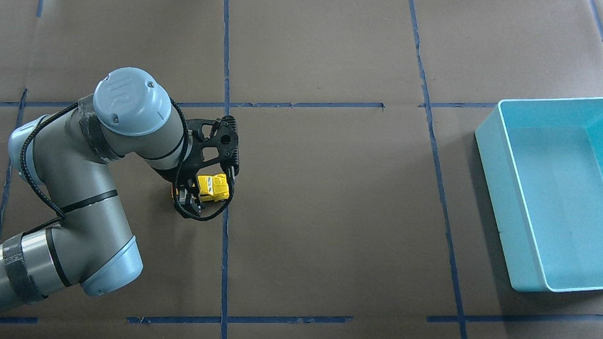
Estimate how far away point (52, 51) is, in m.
0.94
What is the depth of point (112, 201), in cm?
54.1
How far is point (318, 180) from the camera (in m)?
0.84
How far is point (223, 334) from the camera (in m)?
0.75
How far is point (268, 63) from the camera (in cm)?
93.1
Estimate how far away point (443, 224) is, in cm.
81.9
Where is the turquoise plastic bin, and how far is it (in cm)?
(568, 179), 83.9 cm
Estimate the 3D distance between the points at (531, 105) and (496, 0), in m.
0.31
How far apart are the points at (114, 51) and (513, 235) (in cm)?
81.7
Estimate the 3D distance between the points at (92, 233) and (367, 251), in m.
0.49
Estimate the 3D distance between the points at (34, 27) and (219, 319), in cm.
70.6
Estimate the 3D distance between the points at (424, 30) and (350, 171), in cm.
37.0
